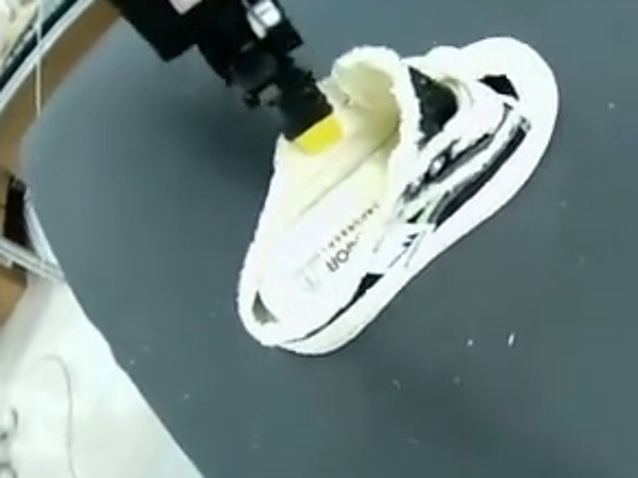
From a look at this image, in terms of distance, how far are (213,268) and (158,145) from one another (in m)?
0.175

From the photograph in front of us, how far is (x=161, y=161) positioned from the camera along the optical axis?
443 millimetres

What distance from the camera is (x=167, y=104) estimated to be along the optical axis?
1.586 ft

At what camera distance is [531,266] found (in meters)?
0.271

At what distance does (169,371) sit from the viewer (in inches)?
13.41

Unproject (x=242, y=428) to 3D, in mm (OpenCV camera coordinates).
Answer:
(-60, 124, 299)

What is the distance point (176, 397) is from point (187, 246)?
0.394ft

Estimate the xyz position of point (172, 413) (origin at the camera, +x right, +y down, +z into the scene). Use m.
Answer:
(-0.122, 0.122, 0.327)

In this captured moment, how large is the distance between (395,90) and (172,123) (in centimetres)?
32.3

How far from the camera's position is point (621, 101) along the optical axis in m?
0.300

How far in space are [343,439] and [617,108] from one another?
0.319 m

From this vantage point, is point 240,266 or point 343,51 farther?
point 343,51

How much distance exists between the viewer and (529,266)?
0.891ft

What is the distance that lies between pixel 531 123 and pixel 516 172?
3.5 cm

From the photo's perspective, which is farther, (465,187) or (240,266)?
(240,266)

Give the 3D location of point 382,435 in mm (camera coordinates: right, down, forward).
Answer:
(34, 119, 262)

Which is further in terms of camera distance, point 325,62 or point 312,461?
point 325,62

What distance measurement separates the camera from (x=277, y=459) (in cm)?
28.2

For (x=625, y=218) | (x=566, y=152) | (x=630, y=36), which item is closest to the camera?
(x=625, y=218)

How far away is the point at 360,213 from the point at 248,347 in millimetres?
125

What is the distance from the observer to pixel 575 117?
0.307m

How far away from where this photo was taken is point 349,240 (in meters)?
0.270

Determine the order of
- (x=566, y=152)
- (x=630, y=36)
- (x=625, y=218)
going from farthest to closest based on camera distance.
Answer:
(x=630, y=36)
(x=566, y=152)
(x=625, y=218)
